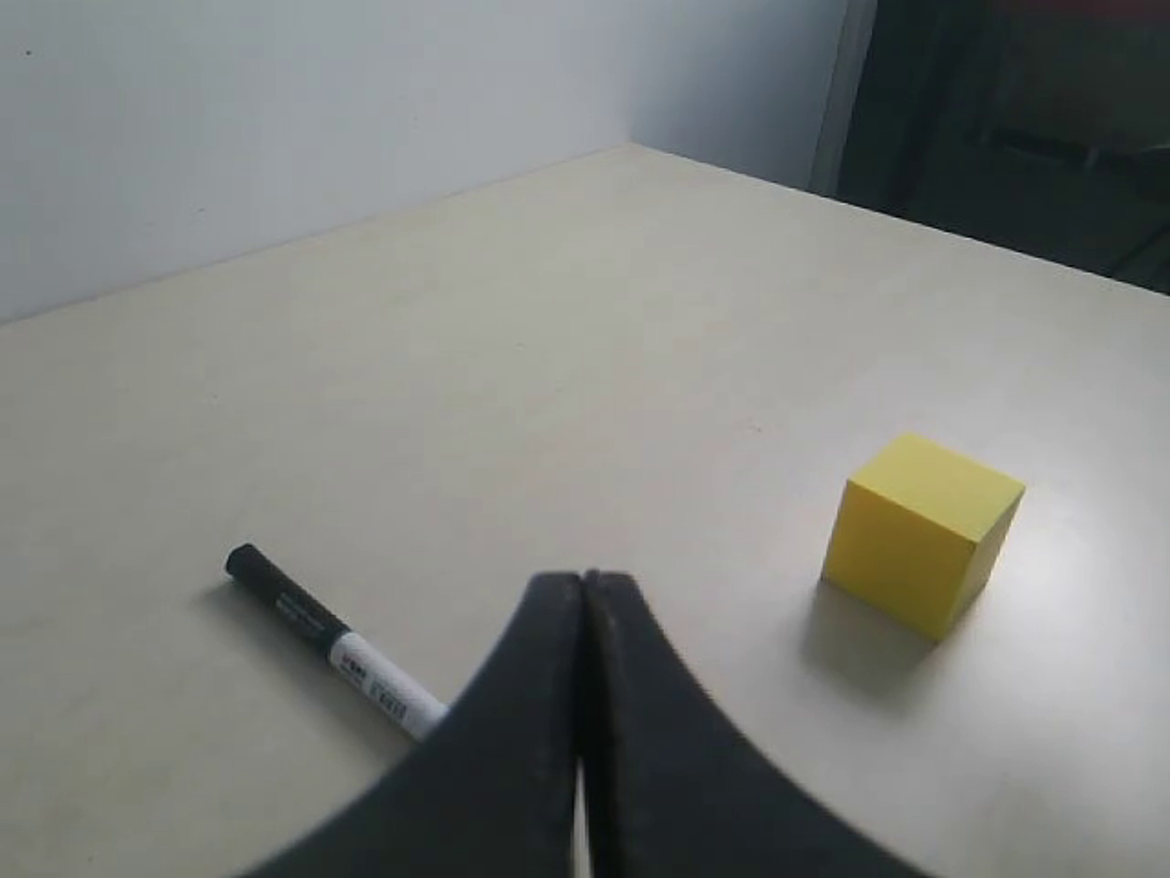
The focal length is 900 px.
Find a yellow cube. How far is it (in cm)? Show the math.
Pixel: (918, 531)
Endpoints: (882, 611), (952, 452)
Apparent size = sqrt((952 - 882)**2 + (611 - 452)**2) = 174 px
Actual size ~ 8.0 cm
Depth = focal length * actual size / apparent size = 900 * 8.0 / 174 = 41.4 cm
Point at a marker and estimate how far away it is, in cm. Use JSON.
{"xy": [331, 633], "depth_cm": 37.0}
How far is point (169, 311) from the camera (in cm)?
63.6
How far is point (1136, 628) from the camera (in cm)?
42.0
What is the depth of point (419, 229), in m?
0.799
